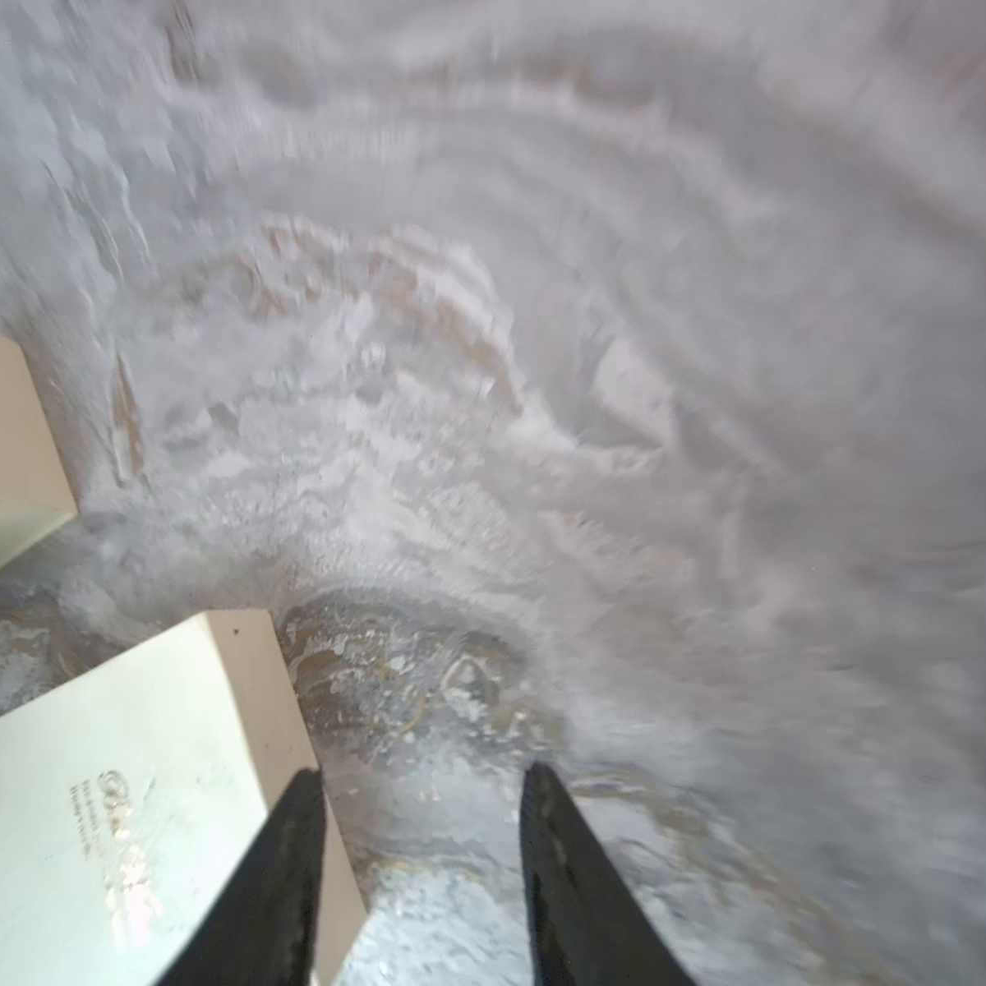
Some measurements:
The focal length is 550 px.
Operator: how far ahead along the gripper direction is the marble
Answer in cm. Format: JSON
Robot: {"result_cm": 11.8}
Operator: Q: Based on the wrist camera image, which vertical direction must the end effector shift to point directly at the marble? Format: JSON
Robot: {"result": "up"}
Operator: can u tell if the marble is left or right of gripper
Format: JSON
Robot: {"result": "right"}
